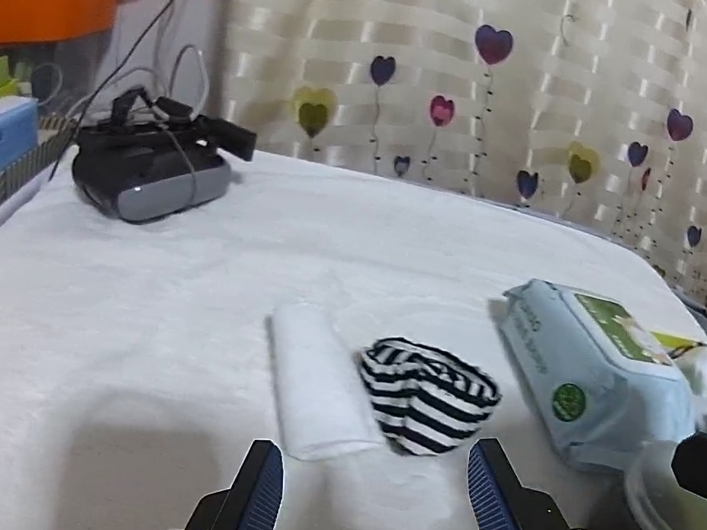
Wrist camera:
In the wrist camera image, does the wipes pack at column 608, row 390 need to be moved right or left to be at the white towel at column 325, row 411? left
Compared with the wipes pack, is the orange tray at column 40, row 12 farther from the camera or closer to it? farther
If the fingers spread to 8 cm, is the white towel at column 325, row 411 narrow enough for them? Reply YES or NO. YES
